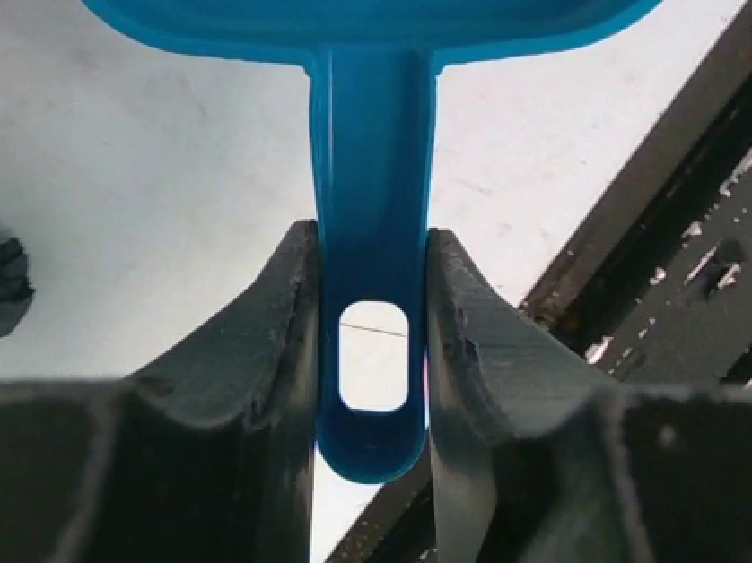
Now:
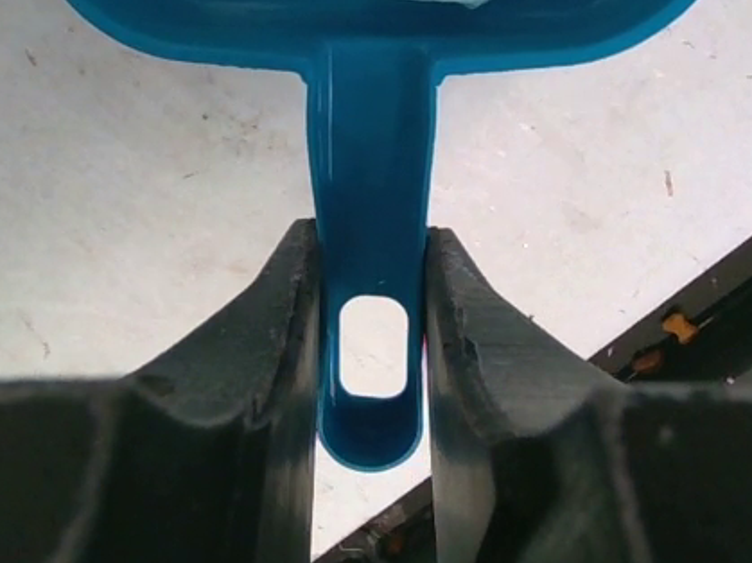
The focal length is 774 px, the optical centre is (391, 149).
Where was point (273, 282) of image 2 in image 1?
on the gripper
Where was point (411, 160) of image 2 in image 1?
moved
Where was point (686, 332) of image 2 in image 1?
out of view
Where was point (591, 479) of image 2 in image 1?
on the gripper
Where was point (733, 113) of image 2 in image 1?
out of view
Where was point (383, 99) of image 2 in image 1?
moved
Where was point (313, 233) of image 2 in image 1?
on the gripper
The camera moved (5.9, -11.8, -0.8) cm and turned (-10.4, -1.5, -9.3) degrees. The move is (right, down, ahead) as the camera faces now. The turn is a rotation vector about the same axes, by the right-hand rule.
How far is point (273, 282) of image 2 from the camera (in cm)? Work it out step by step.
Same point in image 1: it moves with the camera, so can't triangulate
Depth: about 10.8 cm
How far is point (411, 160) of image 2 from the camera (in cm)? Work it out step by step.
Same point in image 1: it moved, so can't triangulate
Depth: about 13.1 cm
